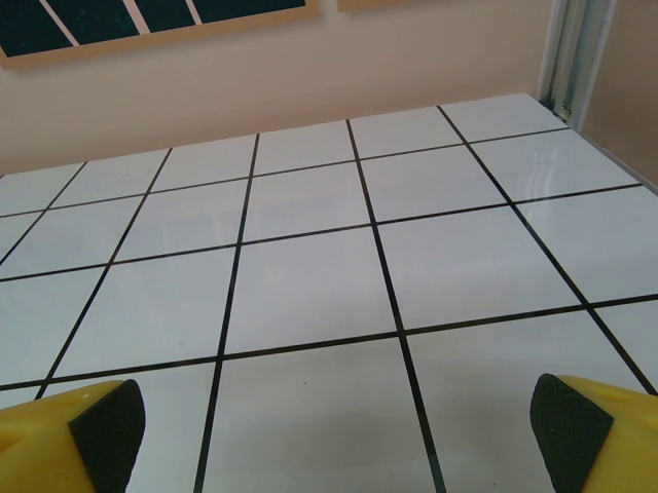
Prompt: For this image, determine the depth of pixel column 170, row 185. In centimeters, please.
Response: Pixel column 170, row 185 sits about 38.7 cm away.

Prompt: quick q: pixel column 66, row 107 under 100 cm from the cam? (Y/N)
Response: Y.

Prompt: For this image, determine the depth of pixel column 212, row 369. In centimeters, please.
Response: Pixel column 212, row 369 sits about 21.7 cm away.

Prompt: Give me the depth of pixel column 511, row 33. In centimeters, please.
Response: It's roughly 42.8 cm from the lens.

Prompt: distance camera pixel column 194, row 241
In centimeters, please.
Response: Roughly 31.0 cm from the viewpoint.

